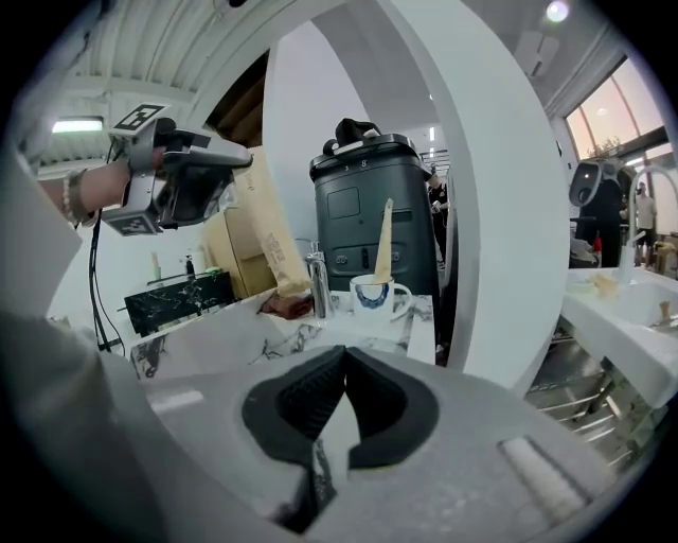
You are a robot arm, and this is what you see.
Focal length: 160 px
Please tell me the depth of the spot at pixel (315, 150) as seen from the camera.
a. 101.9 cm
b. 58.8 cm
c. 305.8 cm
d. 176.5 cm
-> a
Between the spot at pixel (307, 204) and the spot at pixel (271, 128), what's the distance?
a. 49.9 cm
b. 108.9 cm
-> a
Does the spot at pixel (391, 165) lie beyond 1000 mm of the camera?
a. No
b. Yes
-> a
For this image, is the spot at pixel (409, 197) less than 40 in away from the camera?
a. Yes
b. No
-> a
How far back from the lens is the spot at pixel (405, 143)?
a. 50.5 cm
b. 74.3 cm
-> a
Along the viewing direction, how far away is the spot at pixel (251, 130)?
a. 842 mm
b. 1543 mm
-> b
